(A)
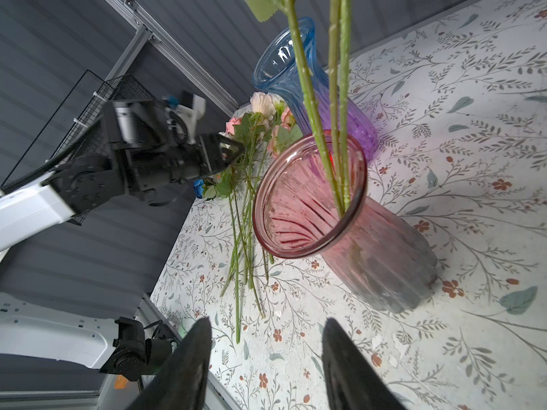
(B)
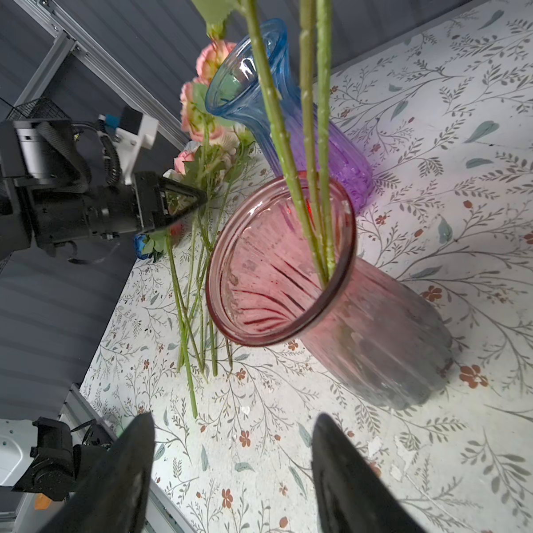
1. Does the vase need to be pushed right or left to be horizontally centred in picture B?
left
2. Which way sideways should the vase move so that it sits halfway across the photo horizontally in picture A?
left
